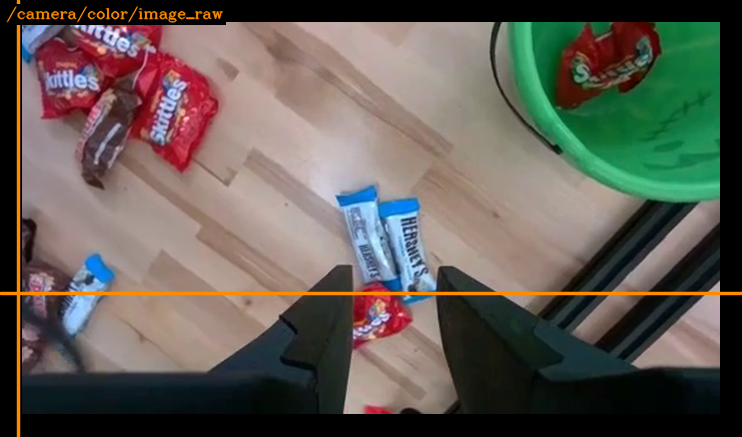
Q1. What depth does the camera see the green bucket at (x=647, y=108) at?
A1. 29.9 centimetres

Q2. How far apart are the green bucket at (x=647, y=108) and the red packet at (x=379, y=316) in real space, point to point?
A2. 25.6 centimetres

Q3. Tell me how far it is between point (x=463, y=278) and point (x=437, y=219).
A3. 25.4 centimetres

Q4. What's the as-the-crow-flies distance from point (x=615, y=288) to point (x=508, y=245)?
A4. 9.5 centimetres

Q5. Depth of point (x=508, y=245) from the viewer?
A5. 34.4 centimetres

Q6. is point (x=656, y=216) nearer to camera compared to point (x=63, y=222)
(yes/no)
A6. yes

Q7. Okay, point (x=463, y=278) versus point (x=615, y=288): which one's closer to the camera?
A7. point (x=463, y=278)

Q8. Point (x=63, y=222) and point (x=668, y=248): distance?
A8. 53.3 centimetres

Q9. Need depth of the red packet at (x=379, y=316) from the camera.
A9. 34.1 centimetres

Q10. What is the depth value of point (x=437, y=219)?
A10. 34.6 centimetres

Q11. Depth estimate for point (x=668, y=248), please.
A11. 32.9 centimetres

